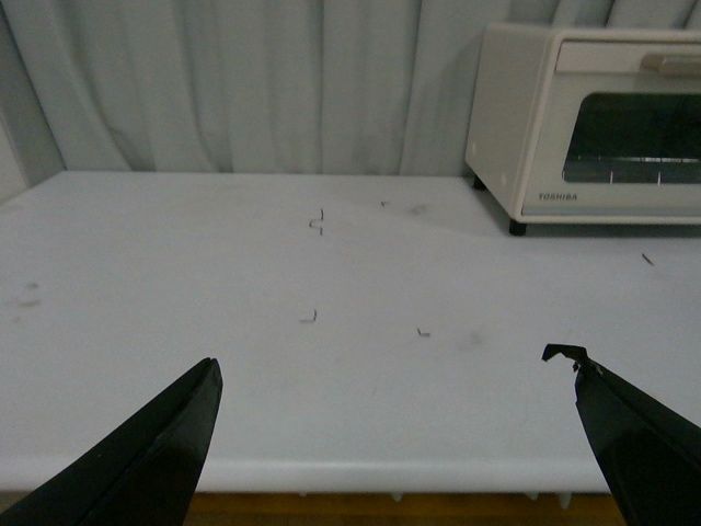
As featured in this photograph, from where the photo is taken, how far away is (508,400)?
1.018 feet

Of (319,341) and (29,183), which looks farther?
(29,183)

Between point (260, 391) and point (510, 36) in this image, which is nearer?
point (260, 391)

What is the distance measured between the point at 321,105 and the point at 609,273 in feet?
1.384

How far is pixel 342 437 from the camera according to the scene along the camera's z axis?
28.2 centimetres

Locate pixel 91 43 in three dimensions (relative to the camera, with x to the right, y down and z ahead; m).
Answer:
(-0.337, -0.294, 0.564)

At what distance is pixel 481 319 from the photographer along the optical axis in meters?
0.395

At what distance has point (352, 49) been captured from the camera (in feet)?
1.875

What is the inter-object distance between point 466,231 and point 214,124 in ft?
1.264

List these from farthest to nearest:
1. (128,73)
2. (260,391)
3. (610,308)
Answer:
1. (128,73)
2. (610,308)
3. (260,391)

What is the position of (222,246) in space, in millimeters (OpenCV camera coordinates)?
(-147, -27, 505)

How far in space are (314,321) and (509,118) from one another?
0.321 metres

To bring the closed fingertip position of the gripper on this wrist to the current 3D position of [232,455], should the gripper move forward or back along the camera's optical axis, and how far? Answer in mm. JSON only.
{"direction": "forward", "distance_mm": 168}

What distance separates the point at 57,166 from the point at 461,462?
0.713 metres

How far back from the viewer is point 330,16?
0.548 metres

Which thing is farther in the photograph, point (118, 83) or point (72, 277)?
point (118, 83)

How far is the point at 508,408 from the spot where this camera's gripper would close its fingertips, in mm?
239

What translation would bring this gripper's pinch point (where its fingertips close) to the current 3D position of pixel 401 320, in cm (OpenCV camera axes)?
(3.7, 2.4, 28.7)

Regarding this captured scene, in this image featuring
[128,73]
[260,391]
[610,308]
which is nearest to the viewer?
[260,391]

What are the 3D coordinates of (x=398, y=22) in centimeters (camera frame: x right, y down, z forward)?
(6.1, -31.5, 55.5)

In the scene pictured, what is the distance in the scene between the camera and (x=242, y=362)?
0.340 meters

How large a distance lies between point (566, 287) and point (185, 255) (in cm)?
40.7

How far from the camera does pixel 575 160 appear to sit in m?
0.468

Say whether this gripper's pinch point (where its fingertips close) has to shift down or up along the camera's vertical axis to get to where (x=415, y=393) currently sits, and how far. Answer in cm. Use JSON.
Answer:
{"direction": "down", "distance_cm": 6.8}

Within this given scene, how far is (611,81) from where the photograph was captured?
423 millimetres

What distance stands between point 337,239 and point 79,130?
16.85 inches

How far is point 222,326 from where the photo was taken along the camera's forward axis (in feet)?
1.244
